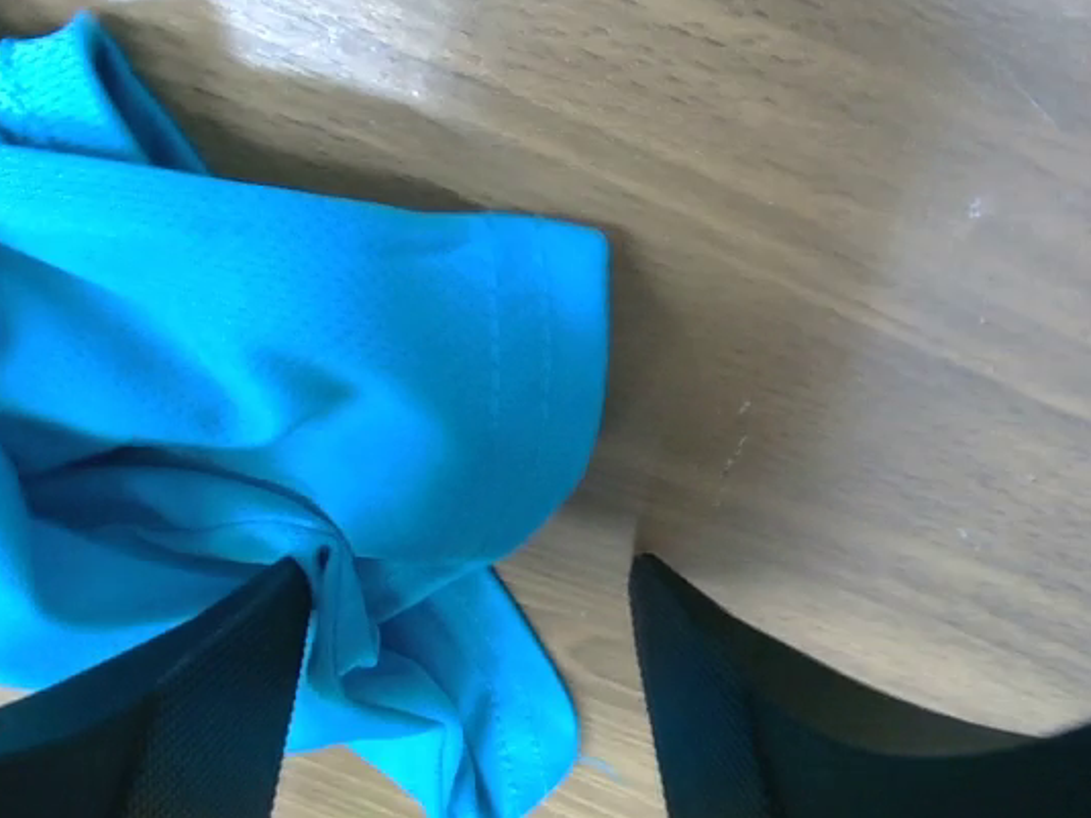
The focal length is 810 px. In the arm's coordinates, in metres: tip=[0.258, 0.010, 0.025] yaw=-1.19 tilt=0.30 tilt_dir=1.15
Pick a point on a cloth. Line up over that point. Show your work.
Cloth: pixel (135, 376)
Going straight down, the gripper lands at: (467, 573)
Error right in the picture ≈ -0.046 m
Error up in the picture ≈ 0.046 m
Picture right, in the arm's axes = (cos(yaw), sin(yaw)) = (cos(-1.19), sin(-1.19)) = (0.372, -0.928)
Picture up, in the arm's axes = (-sin(yaw), cos(yaw)) = (0.928, 0.372)
Move = error right × picture right + error up × picture up = -0.046 × (0.372, -0.928) + 0.046 × (0.928, 0.372) = (0.026, 0.060) m
Target = tip + move = (0.258, 0.010) + (0.026, 0.060) = (0.284, 0.070) m
Distance to move = √(0.026² + 0.060²) = 0.065 m
Lined up to begin with (within 0.02 m)? 0.065 ≥ 0.02, so no
